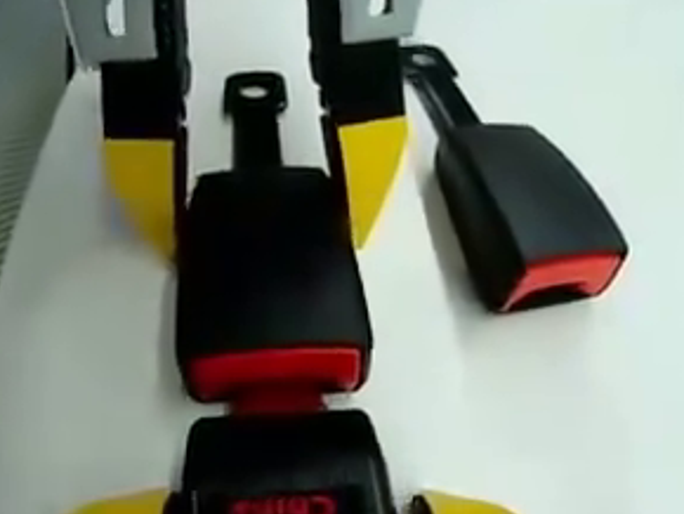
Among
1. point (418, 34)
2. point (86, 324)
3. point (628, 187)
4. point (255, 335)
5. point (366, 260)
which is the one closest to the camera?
point (255, 335)

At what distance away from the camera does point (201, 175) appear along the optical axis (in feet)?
0.529

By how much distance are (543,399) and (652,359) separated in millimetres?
56

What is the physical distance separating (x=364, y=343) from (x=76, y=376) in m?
0.091

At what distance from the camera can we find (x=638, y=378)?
0.529 feet

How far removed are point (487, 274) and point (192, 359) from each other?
0.099 metres

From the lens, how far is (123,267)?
0.541ft

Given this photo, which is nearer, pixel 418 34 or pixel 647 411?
pixel 647 411

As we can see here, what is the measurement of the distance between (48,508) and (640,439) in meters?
0.194

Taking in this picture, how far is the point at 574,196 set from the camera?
0.164 m

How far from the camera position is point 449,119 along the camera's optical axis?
0.713 feet

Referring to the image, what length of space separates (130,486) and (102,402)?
0.029 metres

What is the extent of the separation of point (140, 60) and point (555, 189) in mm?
141

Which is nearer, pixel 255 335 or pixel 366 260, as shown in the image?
pixel 255 335

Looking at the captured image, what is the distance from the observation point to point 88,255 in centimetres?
16.5

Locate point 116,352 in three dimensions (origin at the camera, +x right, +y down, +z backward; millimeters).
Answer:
(-71, 31, -147)

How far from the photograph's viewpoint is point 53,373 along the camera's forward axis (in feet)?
0.455

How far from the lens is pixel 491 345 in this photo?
163 mm

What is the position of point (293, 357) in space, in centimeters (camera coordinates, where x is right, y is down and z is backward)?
(-1.2, 2.5, -12.5)

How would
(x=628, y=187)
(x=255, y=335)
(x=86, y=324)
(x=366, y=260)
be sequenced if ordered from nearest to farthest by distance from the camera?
1. (x=255, y=335)
2. (x=86, y=324)
3. (x=366, y=260)
4. (x=628, y=187)

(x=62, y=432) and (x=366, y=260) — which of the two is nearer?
(x=62, y=432)

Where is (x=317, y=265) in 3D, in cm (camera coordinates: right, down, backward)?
(-0.7, 0.2, -14.0)

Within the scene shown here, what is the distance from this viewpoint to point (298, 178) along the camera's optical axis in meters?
0.164
